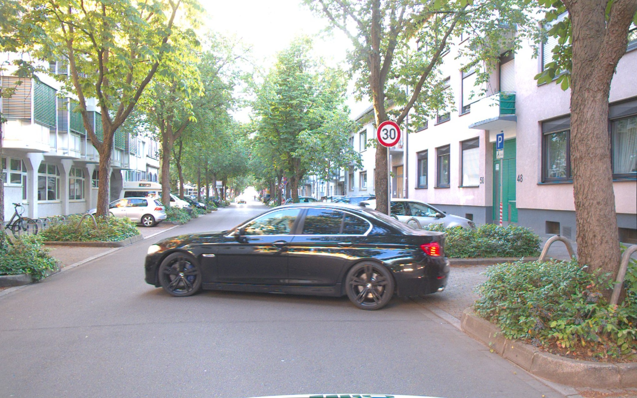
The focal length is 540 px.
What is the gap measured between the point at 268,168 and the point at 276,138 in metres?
20.2

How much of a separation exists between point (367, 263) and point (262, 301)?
5.45ft

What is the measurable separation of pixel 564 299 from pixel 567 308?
0.70 metres

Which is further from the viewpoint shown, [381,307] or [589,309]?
[381,307]

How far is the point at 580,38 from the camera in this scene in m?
5.31

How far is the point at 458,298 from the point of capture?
322 inches

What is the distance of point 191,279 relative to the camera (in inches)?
326

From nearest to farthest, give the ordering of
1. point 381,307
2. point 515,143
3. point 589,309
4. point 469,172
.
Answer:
point 589,309 < point 381,307 < point 515,143 < point 469,172

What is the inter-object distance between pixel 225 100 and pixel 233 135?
15491 millimetres

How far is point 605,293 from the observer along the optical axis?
4884 millimetres

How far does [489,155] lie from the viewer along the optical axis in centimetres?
2114

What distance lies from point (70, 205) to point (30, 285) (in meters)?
24.1

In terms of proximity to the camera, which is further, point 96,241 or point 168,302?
point 96,241

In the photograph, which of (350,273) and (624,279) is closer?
(624,279)

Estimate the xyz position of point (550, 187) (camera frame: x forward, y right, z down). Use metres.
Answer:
(16.53, 6.99, -0.24)

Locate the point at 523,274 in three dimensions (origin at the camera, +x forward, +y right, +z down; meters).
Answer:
(5.73, 2.13, 0.80)

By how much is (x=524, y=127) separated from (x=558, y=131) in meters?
1.81

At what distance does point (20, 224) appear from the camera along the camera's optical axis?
16.9m

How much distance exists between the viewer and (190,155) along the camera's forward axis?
40.6 metres

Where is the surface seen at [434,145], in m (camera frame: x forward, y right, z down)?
(27.04, 5.61, -2.44)

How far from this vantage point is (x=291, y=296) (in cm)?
832

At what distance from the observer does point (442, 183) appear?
2654 centimetres

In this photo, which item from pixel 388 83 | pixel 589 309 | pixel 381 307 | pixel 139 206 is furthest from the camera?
pixel 139 206
